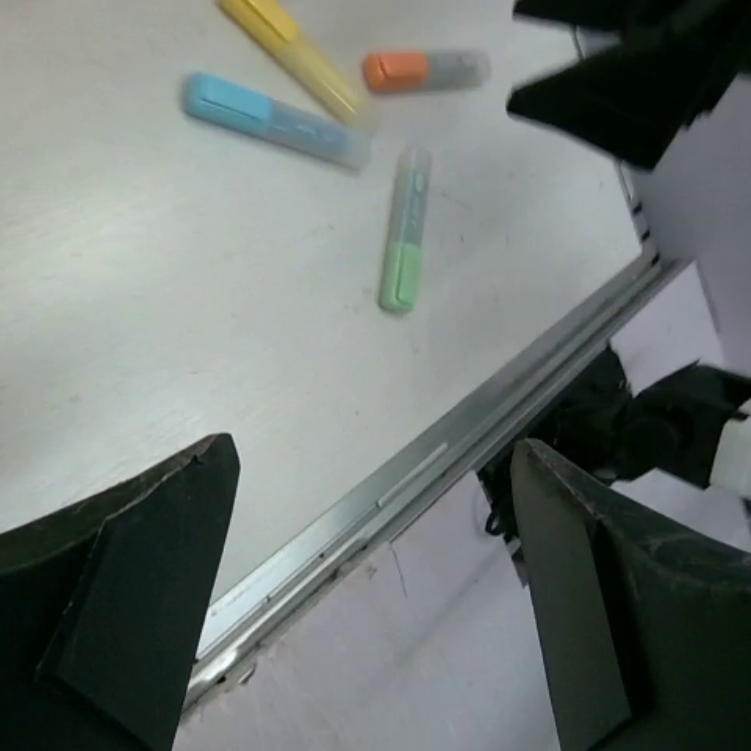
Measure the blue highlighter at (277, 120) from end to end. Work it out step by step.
True span: about 12.3 cm
Opposite edges: (185, 90), (369, 151)
Apparent span = sqrt((369 - 185)^2 + (151 - 90)^2) = 194 px
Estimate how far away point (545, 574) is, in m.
0.118
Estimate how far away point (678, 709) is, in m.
0.065
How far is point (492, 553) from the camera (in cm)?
47.4
